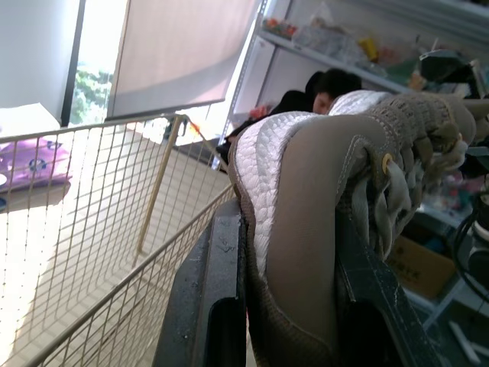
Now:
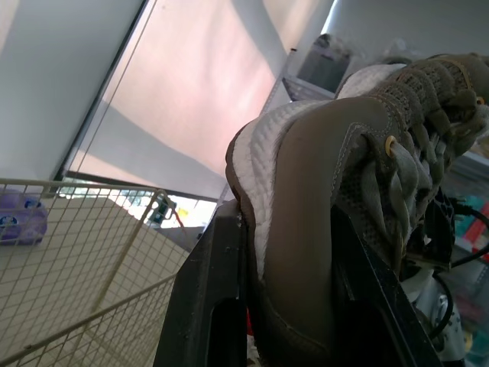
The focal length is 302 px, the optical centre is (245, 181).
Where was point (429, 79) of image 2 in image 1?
moved
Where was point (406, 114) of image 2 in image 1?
on the gripper
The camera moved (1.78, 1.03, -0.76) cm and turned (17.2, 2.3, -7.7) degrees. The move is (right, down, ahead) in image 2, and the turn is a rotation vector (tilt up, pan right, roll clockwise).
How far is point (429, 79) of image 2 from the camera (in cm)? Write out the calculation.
In image 1: it moved, so can't triangulate
Estimated depth ≈ 12.3 cm
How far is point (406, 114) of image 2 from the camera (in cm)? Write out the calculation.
In image 1: it moves with the camera, so can't triangulate
Estimated depth ≈ 11.3 cm
